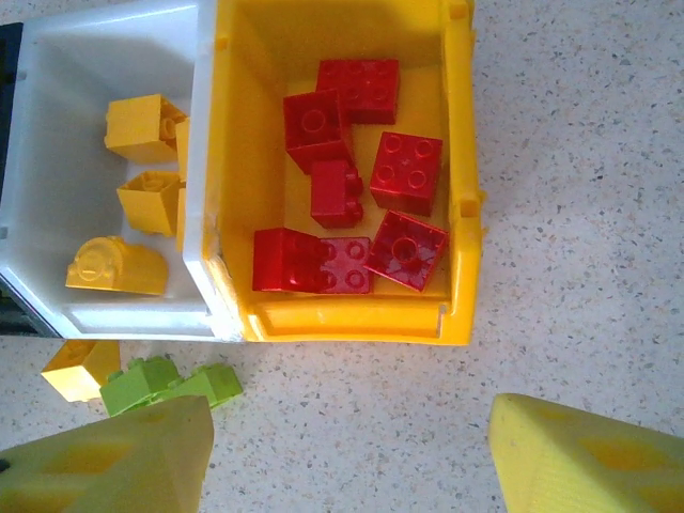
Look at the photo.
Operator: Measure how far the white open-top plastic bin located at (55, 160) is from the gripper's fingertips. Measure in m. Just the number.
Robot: 0.241
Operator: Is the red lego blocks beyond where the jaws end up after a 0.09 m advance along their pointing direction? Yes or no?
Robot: Yes.
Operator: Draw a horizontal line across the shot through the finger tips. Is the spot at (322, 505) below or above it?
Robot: Below.
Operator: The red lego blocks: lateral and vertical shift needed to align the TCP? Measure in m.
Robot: right 0.030, up 0.019
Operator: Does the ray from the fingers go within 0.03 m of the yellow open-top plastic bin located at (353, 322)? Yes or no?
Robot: No.
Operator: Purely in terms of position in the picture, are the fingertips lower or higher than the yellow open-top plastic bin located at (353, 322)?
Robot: Lower.
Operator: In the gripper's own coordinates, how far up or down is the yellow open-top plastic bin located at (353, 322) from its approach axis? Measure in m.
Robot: down 0.049
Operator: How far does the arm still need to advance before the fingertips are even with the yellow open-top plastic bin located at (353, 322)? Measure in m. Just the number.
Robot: 0.108
